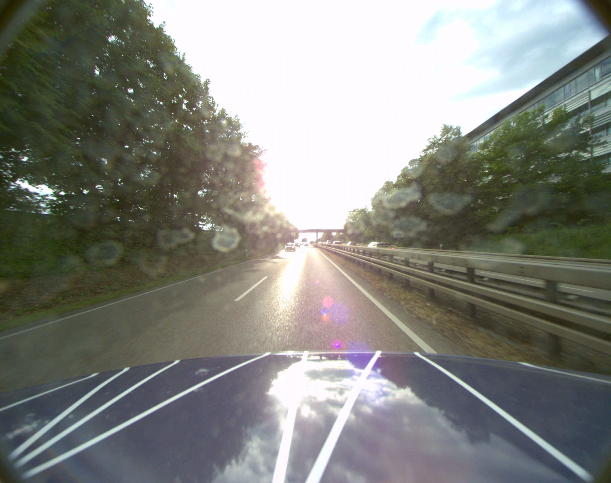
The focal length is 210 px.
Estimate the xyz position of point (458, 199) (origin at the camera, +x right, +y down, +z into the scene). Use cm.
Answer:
(1612, -473, 2284)

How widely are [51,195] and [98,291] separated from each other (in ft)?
16.5

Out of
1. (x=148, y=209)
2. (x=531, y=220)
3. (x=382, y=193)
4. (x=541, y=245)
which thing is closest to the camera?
(x=148, y=209)

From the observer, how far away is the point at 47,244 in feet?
29.2

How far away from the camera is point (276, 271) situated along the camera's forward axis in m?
12.6

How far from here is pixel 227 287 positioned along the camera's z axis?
830 centimetres

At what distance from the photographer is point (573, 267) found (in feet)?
34.7

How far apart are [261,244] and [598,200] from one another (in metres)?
44.0

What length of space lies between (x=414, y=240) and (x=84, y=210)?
37021 mm

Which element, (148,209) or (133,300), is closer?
(133,300)

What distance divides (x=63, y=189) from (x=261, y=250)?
108ft

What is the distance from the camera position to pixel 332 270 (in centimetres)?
1217

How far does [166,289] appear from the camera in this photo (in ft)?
28.1

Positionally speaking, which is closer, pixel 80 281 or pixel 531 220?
pixel 80 281

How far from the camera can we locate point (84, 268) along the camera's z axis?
9854 mm

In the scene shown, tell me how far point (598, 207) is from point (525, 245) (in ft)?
29.9

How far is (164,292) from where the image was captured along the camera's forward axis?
796 centimetres

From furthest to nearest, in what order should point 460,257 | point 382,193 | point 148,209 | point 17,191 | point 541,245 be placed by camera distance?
point 382,193 > point 460,257 > point 541,245 > point 148,209 > point 17,191

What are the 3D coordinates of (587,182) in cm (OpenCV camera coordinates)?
(2424, -531, 1854)

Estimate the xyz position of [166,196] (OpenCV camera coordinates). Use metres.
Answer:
(-12.98, -4.43, 19.91)

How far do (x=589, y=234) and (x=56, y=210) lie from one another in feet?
99.3

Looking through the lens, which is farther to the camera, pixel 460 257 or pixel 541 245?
pixel 460 257

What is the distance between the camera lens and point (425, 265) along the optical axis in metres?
5.14
